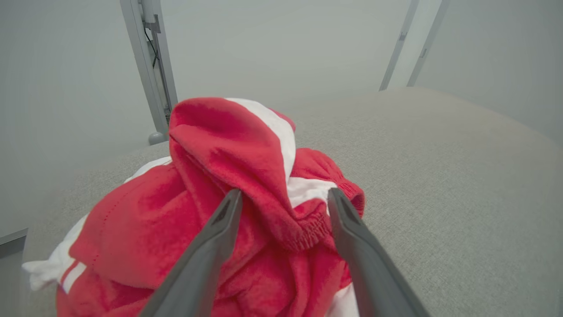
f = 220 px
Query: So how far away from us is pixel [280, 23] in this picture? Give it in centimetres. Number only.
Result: 61.3
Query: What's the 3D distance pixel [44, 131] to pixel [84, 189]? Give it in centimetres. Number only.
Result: 37.6
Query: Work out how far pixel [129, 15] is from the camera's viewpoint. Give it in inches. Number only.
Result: 16.6
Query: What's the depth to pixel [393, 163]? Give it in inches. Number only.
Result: 10.9
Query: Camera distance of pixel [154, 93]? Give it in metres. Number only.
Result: 0.534
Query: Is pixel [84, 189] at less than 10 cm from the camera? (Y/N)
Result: N
